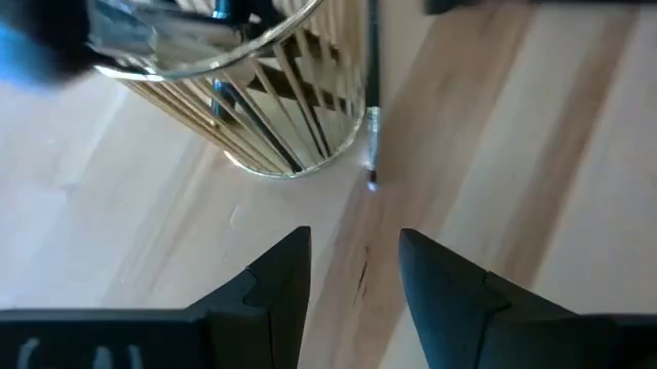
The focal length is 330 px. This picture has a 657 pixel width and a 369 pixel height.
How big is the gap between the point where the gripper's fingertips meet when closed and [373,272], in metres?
0.044

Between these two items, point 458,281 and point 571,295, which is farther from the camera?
point 571,295

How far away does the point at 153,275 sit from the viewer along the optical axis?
159mm

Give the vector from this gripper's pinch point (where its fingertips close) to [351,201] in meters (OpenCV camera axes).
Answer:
(-0.001, -0.013, 0.046)

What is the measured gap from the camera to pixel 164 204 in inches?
6.50

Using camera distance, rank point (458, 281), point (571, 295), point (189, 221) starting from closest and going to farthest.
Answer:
point (458, 281), point (571, 295), point (189, 221)

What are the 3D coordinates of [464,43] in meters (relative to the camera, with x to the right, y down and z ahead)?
(0.066, -0.072, 0.163)

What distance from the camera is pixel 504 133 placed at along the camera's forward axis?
0.153 metres

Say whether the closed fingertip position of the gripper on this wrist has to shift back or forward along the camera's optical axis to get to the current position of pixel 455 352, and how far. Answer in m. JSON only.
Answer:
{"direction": "back", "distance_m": 0.039}

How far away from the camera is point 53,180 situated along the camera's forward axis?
6.85 inches

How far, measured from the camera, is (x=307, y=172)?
0.158 metres

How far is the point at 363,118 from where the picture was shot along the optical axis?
161mm

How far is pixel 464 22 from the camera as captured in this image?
16.5cm

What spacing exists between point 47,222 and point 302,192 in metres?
0.134

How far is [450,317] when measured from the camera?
72 mm

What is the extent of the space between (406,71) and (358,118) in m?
0.034

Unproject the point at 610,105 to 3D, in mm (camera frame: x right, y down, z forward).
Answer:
(128, -38, 150)

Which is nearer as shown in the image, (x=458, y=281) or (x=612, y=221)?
(x=458, y=281)

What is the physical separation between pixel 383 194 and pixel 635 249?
0.108 meters

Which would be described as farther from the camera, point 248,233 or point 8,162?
point 8,162

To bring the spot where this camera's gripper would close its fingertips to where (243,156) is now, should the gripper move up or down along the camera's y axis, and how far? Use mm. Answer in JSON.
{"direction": "up", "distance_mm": 34}

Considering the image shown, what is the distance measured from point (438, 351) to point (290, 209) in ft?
0.314

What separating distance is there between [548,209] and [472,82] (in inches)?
2.67

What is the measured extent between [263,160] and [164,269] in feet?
0.237

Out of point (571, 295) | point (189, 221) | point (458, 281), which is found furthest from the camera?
point (189, 221)

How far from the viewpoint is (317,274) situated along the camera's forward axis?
5.94 inches

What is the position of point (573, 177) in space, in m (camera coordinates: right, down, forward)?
(0.108, -0.005, 0.146)
